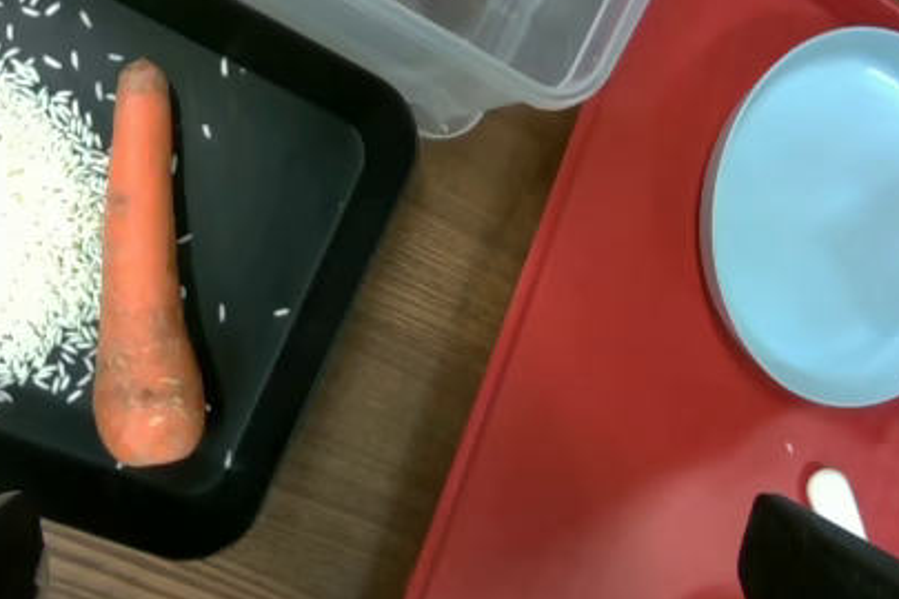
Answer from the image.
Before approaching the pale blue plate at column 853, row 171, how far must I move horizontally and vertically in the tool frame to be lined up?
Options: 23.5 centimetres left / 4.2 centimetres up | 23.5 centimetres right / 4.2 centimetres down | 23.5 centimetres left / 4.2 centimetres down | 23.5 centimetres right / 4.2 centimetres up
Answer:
23.5 centimetres right / 4.2 centimetres down
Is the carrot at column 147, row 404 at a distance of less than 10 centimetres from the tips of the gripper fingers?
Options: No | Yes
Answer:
No
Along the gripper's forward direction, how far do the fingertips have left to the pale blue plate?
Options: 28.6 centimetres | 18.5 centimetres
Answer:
28.6 centimetres
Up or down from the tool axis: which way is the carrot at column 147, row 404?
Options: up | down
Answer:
down
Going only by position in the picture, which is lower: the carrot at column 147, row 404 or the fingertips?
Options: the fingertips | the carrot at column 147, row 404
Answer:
the fingertips
